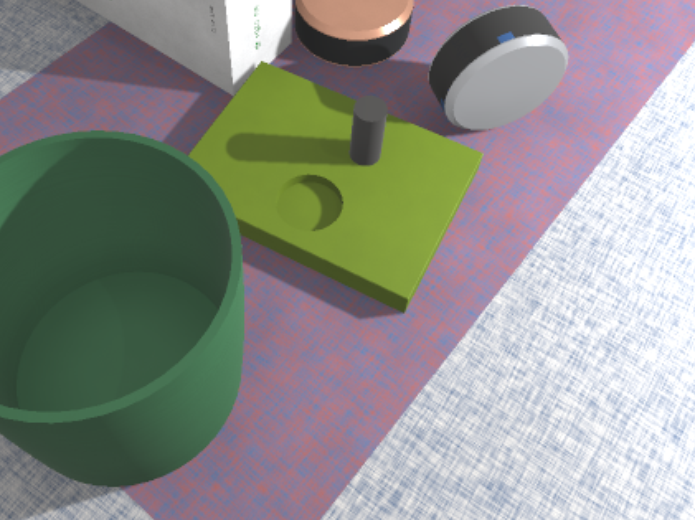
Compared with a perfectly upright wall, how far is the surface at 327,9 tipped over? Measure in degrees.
Approximately 90°

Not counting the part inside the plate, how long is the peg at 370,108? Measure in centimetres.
Approximately 4.4 centimetres

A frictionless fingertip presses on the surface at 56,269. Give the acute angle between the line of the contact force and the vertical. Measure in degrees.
Approximately 86°

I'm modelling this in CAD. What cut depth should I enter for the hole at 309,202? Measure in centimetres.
Approximately 0.8 centimetres

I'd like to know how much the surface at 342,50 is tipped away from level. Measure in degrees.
Approximately 90°

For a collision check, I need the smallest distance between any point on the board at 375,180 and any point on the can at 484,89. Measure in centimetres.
Approximately 1.2 centimetres

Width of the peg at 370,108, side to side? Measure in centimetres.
Approximately 2.0 centimetres

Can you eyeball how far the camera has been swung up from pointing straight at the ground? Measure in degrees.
Approximately 29°

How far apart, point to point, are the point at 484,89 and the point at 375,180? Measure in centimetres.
Approximately 8.9 centimetres

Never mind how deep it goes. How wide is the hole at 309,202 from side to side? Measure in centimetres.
Approximately 4.1 centimetres

